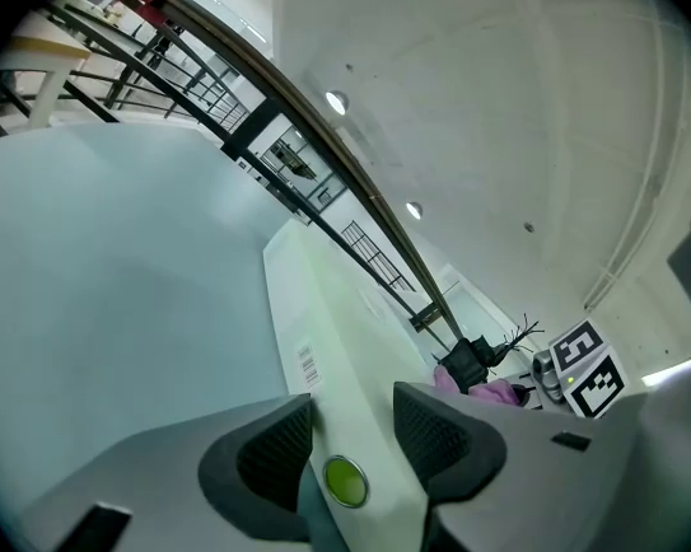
Guess how far the spot at [486, 135] is from the lens. (Unit: metres)
=> 2.073 m.
Between the spot at [267, 346] and the spot at [486, 135], what's the distance in metres?
=> 3.569 m.
In this picture, how far from the camera is the spot at [496, 139] in metres?
=> 1.972 m.
Would the spot at [298, 249] be farther from the viewpoint than the spot at [411, 421]? Return a boolean.
=> True
